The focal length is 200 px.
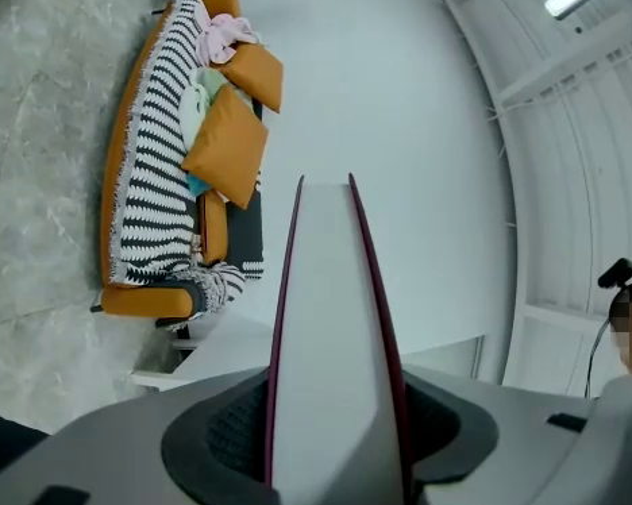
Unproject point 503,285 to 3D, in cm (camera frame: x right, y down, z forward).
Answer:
(160.3, 25.1, 134.8)

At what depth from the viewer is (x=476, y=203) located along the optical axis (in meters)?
1.342

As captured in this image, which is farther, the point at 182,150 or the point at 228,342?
the point at 228,342

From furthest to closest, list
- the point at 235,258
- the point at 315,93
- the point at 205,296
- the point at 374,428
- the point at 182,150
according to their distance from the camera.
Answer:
the point at 315,93, the point at 235,258, the point at 182,150, the point at 205,296, the point at 374,428

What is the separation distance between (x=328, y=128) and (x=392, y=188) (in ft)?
1.897

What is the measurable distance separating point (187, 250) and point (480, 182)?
2029 millimetres

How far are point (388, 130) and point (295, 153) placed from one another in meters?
0.680

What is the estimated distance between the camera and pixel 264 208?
123.0 centimetres

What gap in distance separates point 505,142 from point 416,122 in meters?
0.910

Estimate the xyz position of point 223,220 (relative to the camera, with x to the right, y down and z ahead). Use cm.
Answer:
(-48.0, -17.0, 102.9)

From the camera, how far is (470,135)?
1.364 metres

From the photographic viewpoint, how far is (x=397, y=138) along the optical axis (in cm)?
130.8

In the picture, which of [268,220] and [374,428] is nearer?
[374,428]

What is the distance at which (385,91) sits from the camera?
132.0 centimetres

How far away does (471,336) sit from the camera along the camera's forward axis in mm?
1327

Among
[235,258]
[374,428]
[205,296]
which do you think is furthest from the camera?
[235,258]

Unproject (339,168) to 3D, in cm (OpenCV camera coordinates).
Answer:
(14.6, -54.3, 127.1)

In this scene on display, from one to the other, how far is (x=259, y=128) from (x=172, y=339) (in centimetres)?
139.6

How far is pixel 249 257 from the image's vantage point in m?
1.147

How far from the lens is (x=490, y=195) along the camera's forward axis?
1.357 metres

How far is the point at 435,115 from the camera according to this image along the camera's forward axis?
4.409 feet

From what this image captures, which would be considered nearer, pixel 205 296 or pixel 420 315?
pixel 205 296

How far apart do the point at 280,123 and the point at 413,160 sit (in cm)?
94.1
